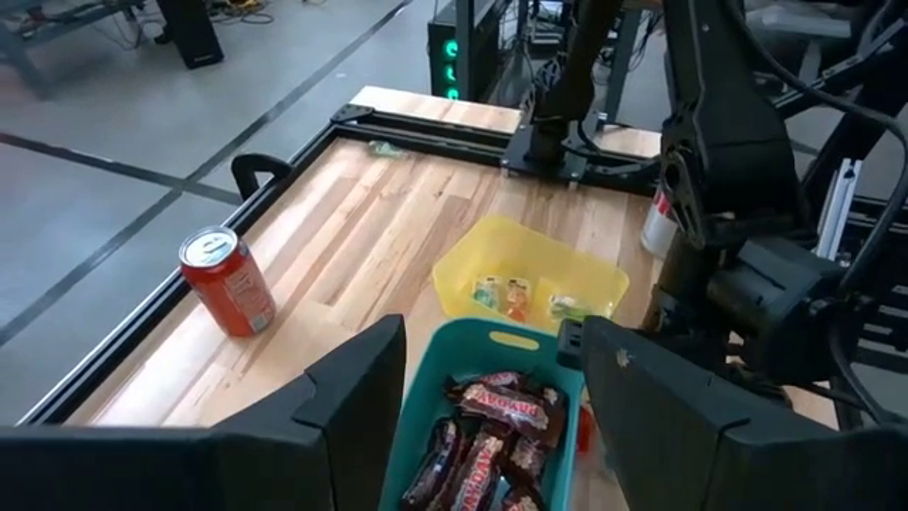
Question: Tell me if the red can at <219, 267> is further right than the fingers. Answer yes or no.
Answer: No.

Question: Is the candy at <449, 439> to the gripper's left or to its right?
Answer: Left.

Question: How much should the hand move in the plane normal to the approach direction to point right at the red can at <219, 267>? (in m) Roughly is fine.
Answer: 0.24m to the left; 0.10m down.

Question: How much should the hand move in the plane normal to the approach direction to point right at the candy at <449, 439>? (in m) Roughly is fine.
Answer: 0.02m to the left; 0.23m down.

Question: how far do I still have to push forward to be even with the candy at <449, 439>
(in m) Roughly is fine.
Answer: 0.23m.

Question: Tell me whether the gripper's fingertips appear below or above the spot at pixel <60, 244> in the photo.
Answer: Below.

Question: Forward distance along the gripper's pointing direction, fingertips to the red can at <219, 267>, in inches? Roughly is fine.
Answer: 12in.

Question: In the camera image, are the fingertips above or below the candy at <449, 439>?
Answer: Above.

